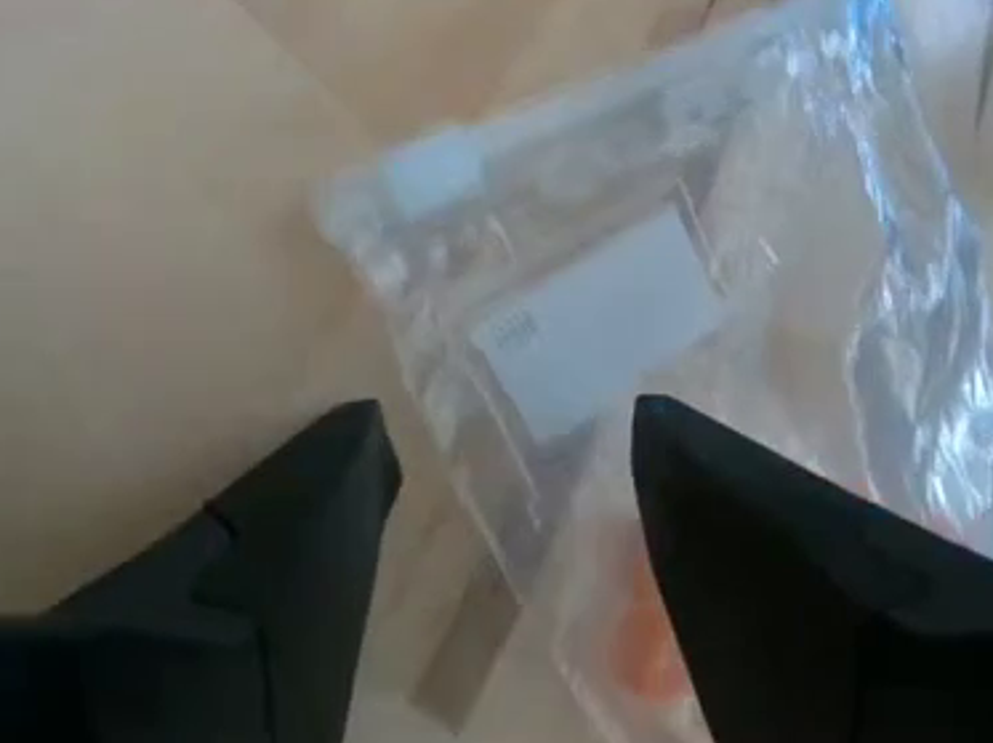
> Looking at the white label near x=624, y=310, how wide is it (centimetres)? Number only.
2.0
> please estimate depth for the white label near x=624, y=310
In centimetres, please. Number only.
13.0
